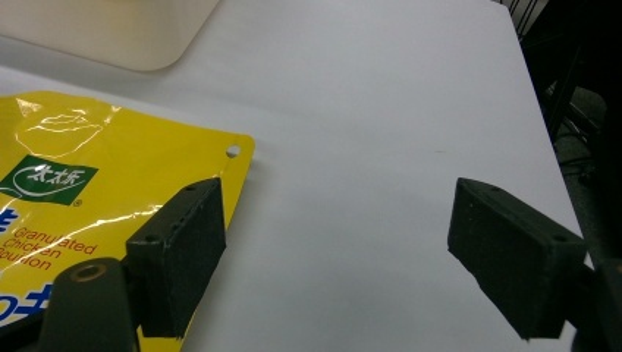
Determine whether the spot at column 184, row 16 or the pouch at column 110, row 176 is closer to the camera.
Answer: The pouch at column 110, row 176 is closer.
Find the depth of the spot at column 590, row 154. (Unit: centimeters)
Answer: Around 109.2 centimeters.
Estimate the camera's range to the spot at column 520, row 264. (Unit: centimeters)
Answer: Its depth is about 7.0 centimeters.
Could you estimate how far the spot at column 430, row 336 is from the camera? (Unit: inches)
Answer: Depth: 5.0 inches.
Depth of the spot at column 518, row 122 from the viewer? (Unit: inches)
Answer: 8.3 inches from the camera.
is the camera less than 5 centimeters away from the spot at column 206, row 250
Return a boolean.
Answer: False
